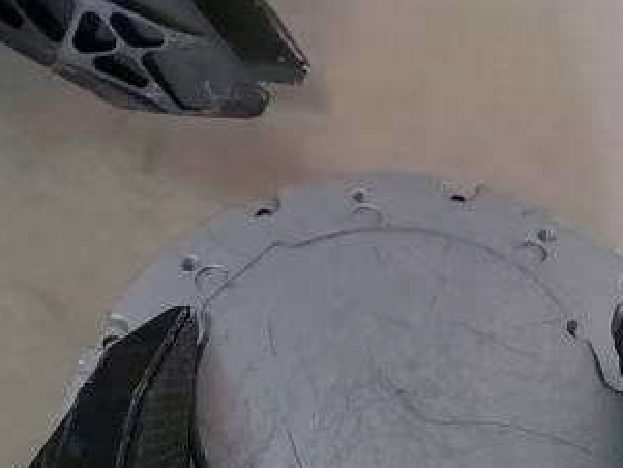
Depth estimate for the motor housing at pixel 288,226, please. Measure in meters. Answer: I'd say 0.121 m.
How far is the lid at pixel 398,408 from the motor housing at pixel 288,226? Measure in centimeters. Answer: Around 3.5 cm, point to point.
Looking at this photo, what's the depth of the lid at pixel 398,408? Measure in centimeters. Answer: 9.8 cm or so.
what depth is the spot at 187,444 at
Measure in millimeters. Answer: Around 95 mm.
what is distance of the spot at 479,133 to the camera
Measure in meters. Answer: Close to 0.207 m.
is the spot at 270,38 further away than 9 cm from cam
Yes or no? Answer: Yes
